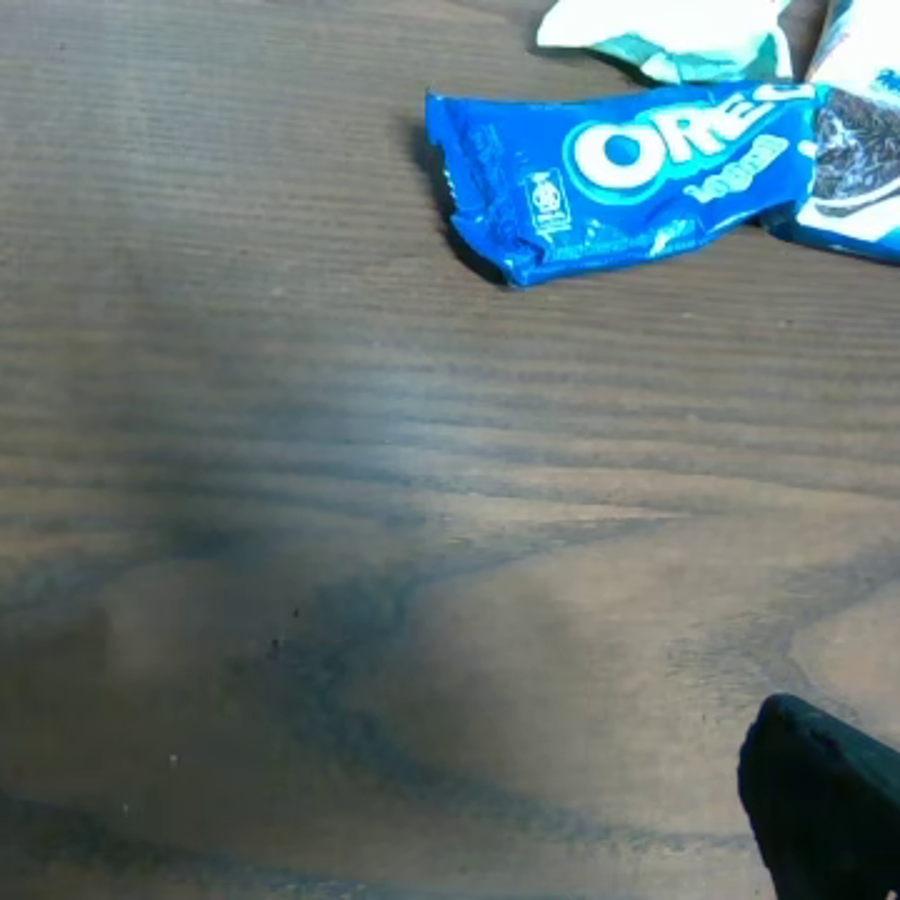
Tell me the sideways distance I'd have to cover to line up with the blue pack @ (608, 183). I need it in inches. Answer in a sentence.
The lateral shift required before the jaws line up with the blue pack @ (608, 183) is 3 in right.
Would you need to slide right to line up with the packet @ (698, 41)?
Yes.
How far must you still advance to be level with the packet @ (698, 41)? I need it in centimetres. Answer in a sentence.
The approach-axis offset between the TCP and the packet @ (698, 41) is 21 cm.
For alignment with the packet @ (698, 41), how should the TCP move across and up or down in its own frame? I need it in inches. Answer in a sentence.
It's 4 in right and 3 in up in the gripper's frame.
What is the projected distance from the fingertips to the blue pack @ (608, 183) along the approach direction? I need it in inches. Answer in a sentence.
The blue pack @ (608, 183) lies ahead of the gripper tips, along the gripper axis, by 6 in.
